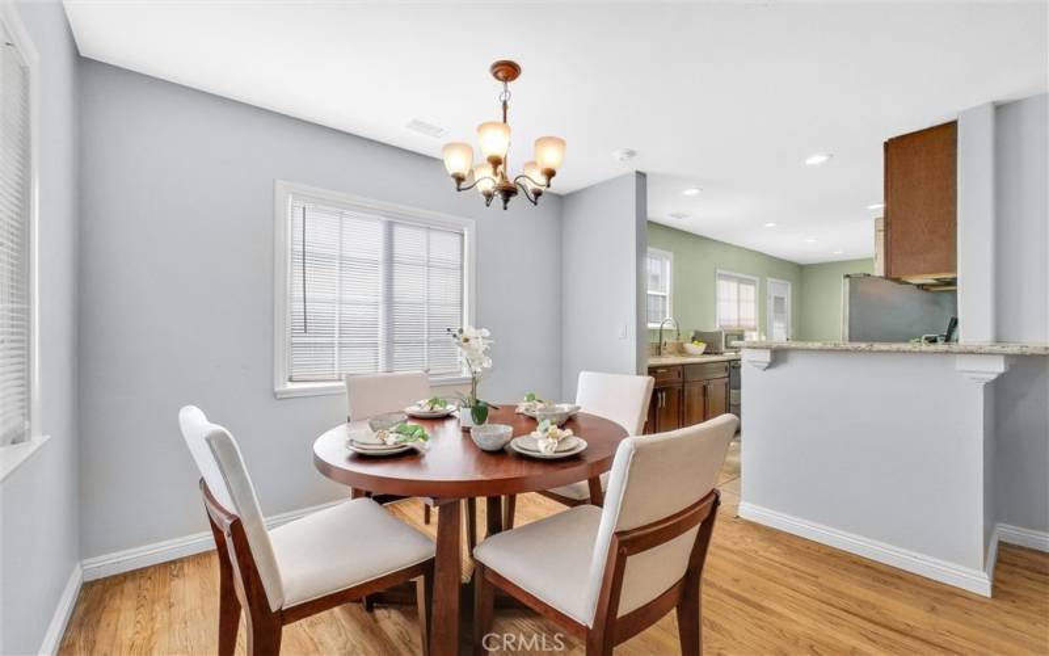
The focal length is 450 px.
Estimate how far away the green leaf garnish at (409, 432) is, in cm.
155.3
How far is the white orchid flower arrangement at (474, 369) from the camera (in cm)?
178.1
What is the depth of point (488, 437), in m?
1.526
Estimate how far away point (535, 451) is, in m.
1.458
